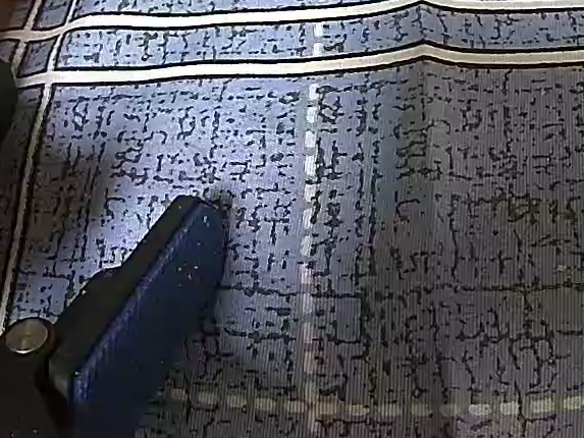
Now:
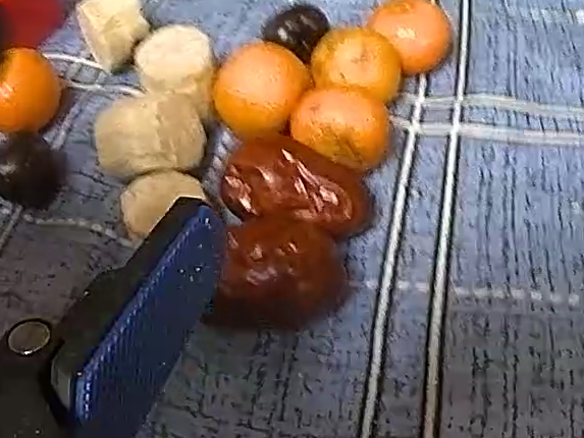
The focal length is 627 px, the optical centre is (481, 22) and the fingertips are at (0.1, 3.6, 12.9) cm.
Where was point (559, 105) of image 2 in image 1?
[196, 12]
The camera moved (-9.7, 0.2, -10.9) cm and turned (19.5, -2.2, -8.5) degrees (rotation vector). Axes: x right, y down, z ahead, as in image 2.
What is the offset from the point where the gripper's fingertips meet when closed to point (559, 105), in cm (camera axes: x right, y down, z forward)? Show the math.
In image 1: (196, 12)
Lens distortion: significant, but it mostly cancels in the depth
With the camera's turn undone = (196, 12) rotated by (-19.5, 2.2, 8.5) degrees = (202, 187)
Parallax in x = 202 − 559 = -357 px
Pixels from centre = 202 − 481 = -279 px
Depth = (focal length × move right − pixels from centre × move ahead) ÷ parallax = (627 × (-9.7) − (-279) × (-10.9)) ÷ (-357) = (-6081.9 − 3041.1) ÷ (-357) = -9123 ÷ (-357) = 25.6 cm
Right of the camera = (x − centre x) × depth ÷ focal length = (559 − 481) × 25.6 ÷ 627 = 3.2 cm
Down from the camera = (y − centre y) × depth ÷ focal length = (105 − 22) × 25.6 ÷ 627 = 3.4 cm
Offset = (right, down, depth) − fingertips = (3.2, 3.4, 25.6) − (0.1, 3.6, 12.9) = (3.1, -0.2, 12.7) cm
Would the fingertips close on that exact spot? no
